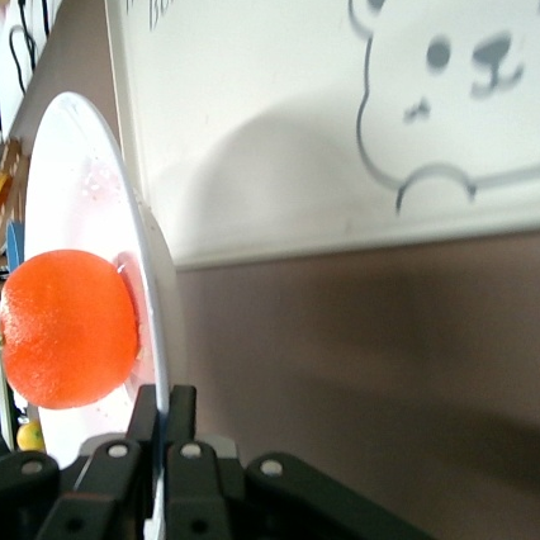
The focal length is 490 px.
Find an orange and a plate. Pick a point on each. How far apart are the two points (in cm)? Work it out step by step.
Orange: pixel (67, 323), depth: about 20.3 cm
Plate: pixel (85, 207), depth: about 25.3 cm
Gap in the image plane: about 5.2 cm
Depth gap = 25.3 - 20.3 = 5.0 cm
Distance = sqrt(gap in the image plane^2 + depth gap^2) = sqrt(5.2^2 + 5.0^2) = 7.2 cm
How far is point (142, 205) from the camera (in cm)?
18.2
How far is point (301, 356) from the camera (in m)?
0.249
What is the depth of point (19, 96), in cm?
95.0
